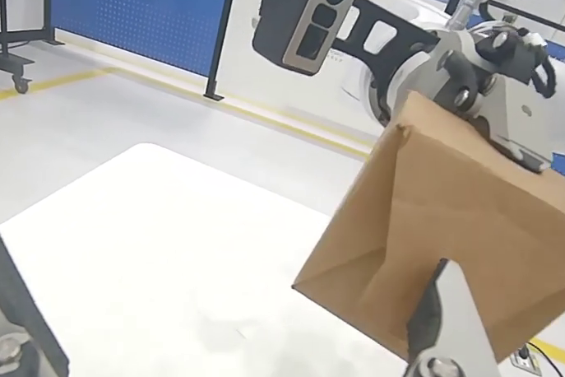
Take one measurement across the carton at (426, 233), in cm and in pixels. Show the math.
Real span ≈ 7.9 cm
Opposite edges: (350, 187), (561, 315)
Span in pixels = √((561 − 350)² + (315 − 187)²) = 247 px
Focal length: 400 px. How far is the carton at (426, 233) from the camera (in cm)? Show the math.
Depth = focal length × real span / span in pixels = 400 × 7.9 / 247 = 12.8 cm
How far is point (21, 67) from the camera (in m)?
2.279
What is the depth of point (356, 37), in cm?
25.3
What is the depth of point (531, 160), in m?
0.142
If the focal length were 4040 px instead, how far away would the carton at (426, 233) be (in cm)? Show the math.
Depth = focal length × real span / span in pixels = 4040 × 7.9 / 247 = 129.2 cm
